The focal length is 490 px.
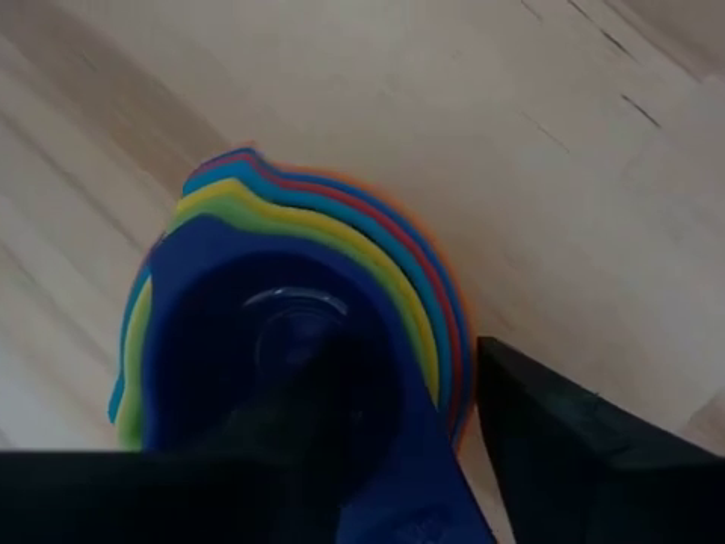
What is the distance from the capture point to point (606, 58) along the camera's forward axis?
135 mm

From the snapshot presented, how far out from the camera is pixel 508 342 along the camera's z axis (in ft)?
0.47

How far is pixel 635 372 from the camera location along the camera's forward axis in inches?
5.41

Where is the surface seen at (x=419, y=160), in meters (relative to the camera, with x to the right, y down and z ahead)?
(0.017, -0.033, 0.147)

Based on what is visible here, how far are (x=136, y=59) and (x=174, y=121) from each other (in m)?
0.03

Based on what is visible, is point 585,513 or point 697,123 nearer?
point 585,513

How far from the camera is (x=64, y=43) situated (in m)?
0.17

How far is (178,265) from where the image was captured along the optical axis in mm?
87

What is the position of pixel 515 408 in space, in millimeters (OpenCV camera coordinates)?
(26, 23, 81)

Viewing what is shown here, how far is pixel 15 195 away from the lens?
0.17 m

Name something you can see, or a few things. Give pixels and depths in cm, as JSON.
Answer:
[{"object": "dark navy cup", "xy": [271, 348], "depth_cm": 9.4}]

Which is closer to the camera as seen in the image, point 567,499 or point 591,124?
point 567,499

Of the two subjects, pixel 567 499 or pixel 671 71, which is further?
pixel 671 71

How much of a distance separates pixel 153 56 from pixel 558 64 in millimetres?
127

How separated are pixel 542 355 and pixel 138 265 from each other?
0.438 feet

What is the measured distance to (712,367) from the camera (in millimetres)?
133

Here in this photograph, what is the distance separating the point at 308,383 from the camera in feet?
0.26
